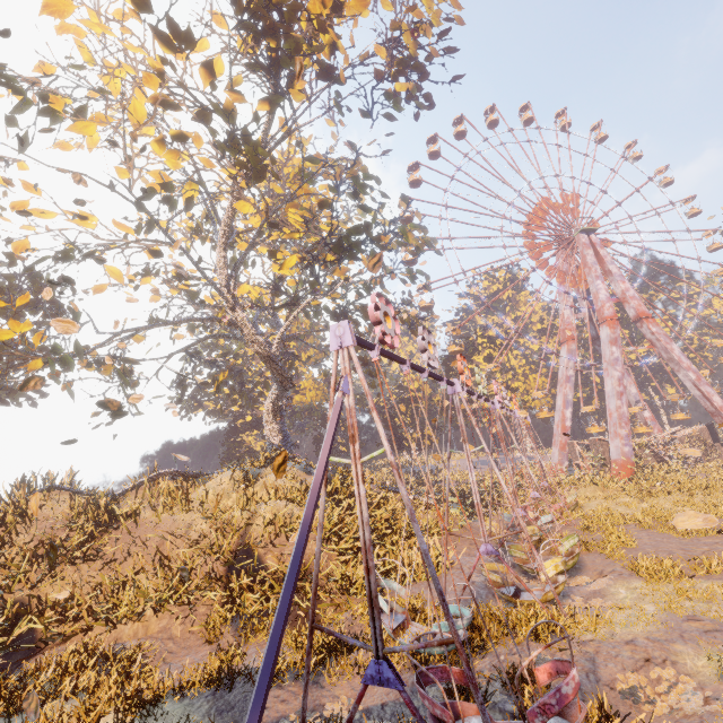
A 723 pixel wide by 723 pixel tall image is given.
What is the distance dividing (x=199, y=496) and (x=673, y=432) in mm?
48846

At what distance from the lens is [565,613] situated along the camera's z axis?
27.4 feet

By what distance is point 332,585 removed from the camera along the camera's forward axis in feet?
37.2

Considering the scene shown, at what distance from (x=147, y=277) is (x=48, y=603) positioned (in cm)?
1803

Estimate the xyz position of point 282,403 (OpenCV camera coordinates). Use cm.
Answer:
(-589, 318, 2712)

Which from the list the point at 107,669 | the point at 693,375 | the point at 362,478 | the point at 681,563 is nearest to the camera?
the point at 362,478

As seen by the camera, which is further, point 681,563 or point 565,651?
point 681,563

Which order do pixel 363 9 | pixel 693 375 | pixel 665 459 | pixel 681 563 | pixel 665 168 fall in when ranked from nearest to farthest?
pixel 681 563
pixel 363 9
pixel 665 459
pixel 693 375
pixel 665 168

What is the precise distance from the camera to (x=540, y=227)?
1684 inches

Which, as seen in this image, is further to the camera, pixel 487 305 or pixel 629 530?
pixel 487 305

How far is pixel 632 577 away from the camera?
1076 cm

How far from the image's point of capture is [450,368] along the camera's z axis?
49.6 metres

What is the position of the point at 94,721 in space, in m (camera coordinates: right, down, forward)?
(-4.60, 6.20, 6.23)

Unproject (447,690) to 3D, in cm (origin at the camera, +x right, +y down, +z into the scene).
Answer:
(160, 611, 671)

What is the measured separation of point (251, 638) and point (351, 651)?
3.52m

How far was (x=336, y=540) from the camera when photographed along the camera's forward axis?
1319 centimetres

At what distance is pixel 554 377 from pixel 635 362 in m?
13.0

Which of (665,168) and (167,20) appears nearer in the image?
(167,20)

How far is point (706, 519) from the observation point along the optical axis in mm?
3164

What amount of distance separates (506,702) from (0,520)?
53.9ft

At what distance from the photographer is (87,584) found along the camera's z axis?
12281mm

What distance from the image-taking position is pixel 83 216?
13961mm

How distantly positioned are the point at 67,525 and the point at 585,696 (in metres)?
16.6
